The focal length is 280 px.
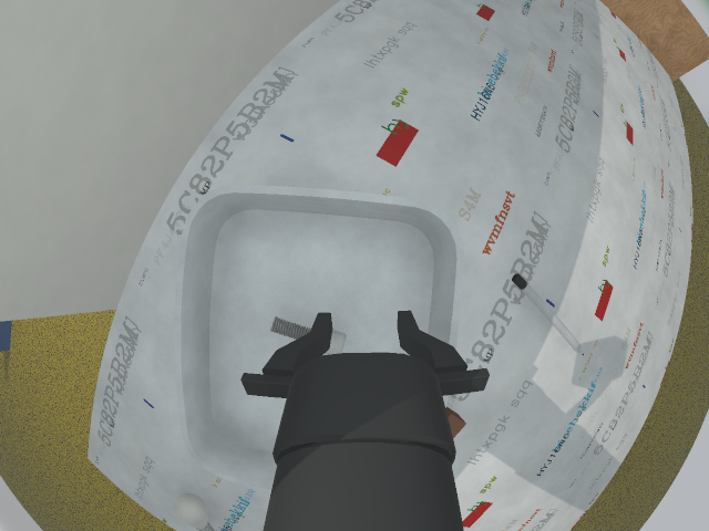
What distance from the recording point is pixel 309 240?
205 millimetres

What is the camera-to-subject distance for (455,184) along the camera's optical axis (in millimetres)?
216

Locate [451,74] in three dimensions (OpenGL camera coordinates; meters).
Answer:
(0.098, 0.193, -0.223)

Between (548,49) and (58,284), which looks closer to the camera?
(548,49)

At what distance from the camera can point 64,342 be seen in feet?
2.41

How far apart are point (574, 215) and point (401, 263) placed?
199 millimetres

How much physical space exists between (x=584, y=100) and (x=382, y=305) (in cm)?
38.3

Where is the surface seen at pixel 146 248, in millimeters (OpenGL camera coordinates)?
(-187, 15, -202)

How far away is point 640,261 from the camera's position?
0.740 feet

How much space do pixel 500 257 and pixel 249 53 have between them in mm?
738

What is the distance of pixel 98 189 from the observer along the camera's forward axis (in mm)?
365

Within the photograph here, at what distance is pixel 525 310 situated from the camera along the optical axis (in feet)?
0.70

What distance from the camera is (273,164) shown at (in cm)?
21.0

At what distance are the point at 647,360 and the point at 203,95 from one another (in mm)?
981

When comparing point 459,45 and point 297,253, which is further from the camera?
point 459,45

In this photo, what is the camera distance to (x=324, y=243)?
0.21 meters

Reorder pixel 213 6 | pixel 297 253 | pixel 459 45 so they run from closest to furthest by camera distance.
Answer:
pixel 297 253 < pixel 459 45 < pixel 213 6
